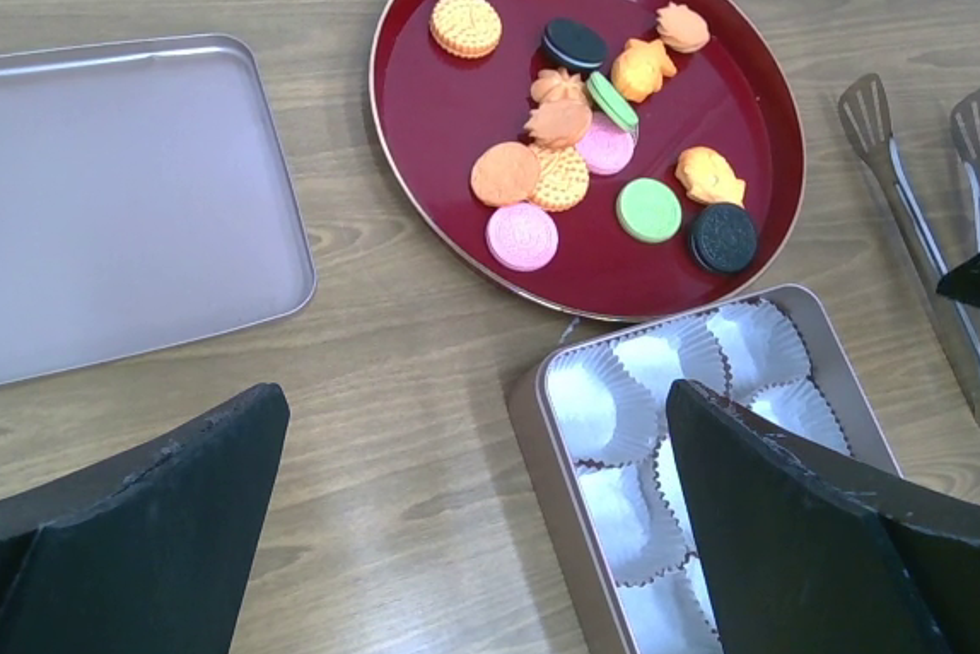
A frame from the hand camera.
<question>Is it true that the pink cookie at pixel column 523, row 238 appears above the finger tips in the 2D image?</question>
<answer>yes</answer>
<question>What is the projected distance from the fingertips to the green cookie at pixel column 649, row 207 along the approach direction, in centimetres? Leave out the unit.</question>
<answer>24.8</answer>
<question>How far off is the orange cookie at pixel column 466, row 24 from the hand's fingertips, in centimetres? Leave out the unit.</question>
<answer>35.8</answer>
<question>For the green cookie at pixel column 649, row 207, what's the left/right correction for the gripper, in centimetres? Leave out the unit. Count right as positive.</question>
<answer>11.1</answer>
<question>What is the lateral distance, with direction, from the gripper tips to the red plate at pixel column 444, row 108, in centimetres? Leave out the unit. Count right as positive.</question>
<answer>-2.1</answer>
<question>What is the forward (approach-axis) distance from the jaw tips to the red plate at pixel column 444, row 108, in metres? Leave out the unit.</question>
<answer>0.295</answer>
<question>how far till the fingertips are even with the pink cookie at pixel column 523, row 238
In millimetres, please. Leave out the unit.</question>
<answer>213</answer>
